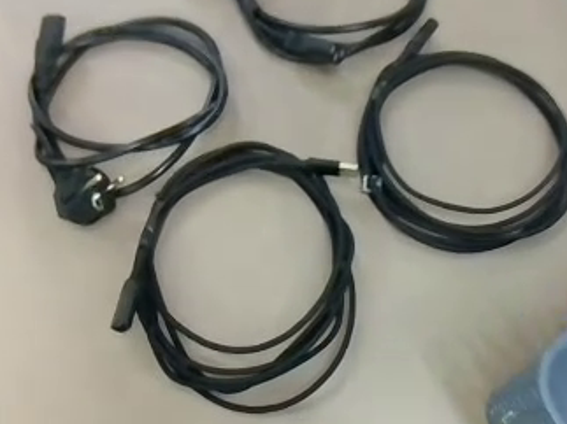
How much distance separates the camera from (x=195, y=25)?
0.506 m

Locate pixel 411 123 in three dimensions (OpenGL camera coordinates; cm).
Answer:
(9.5, 6.7, -46.8)

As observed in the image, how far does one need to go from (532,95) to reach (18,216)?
1.322 ft

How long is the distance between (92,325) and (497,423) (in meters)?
0.273

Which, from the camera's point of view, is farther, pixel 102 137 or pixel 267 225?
pixel 102 137

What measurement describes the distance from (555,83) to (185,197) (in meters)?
0.310

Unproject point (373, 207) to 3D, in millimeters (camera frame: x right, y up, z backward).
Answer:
(63, 3, -442)

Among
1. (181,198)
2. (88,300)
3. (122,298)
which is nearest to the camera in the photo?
(122,298)

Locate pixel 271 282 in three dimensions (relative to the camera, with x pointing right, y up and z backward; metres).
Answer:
(-0.008, -0.047, -0.421)

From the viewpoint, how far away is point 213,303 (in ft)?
1.364

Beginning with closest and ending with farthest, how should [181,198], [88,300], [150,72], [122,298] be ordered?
1. [122,298]
2. [88,300]
3. [181,198]
4. [150,72]

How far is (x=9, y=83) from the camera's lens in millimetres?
488

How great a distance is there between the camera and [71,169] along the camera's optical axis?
42.4 cm

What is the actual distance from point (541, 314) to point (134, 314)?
0.273m

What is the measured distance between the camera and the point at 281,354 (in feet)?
1.281

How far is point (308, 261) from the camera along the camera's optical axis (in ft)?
1.400

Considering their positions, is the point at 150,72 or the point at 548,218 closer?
the point at 548,218

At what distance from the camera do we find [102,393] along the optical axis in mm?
394

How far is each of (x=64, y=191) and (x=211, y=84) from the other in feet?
0.445

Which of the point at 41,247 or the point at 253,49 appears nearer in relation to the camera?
the point at 41,247

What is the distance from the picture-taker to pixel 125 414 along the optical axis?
38.8cm

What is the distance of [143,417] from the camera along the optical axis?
1.271ft

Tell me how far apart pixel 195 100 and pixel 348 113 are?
0.379ft
